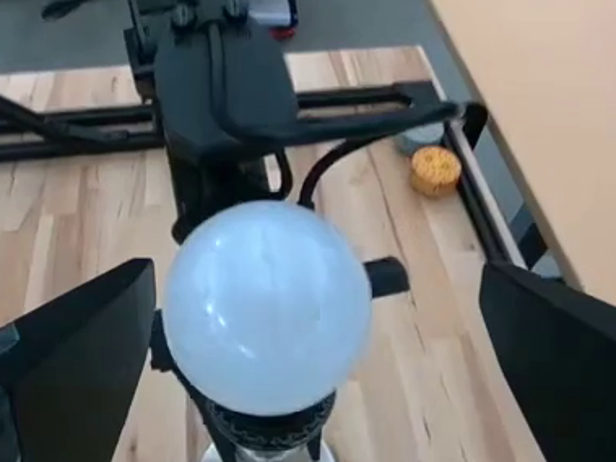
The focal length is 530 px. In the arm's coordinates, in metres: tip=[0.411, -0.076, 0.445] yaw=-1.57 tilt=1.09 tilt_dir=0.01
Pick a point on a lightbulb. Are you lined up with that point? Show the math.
Lightbulb: pixel (268, 308)
Spot straight below the gripper: below the picture
Offset right in the picture: about -0.012 m
Offset up in the picture: about 0.022 m
Picture right, in the arm's axes = (cos(yaw), sin(yaw)) = (cos(-1.57), sin(-1.57)) = (0.001, -1.000)
Picture up, in the arm's axes = (-sin(yaw), cos(yaw)) = (1.000, 0.001)
Move = offset right * picture right + offset up * picture up = -0.012 * (0.001, -1.000) + 0.022 * (1.000, 0.001) = (0.022, 0.012) m
New position = tip + move = (0.411, -0.076) + (0.022, 0.012) = (0.433, -0.064) m
Distance to move = sqrt(0.022^2 + 0.012^2) = 0.025 m
Lined up (within 0.02 m)? 0.025 >= 0.02, so no
